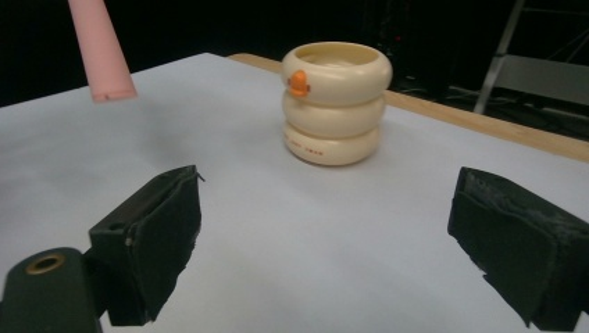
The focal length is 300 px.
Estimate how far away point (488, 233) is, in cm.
7.7
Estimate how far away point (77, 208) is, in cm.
25.9
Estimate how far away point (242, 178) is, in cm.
29.0
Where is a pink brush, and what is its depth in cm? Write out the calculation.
Pixel: (104, 65)
Edge pixels: (82, 53), (118, 44)
Size in the image = √((118 - 82)² + (53 - 44)²) = 37 px
True size ≈ 2.7 cm
Depth = focal length · true size / size in the image = 300 · 2.7 / 37 = 21.9 cm
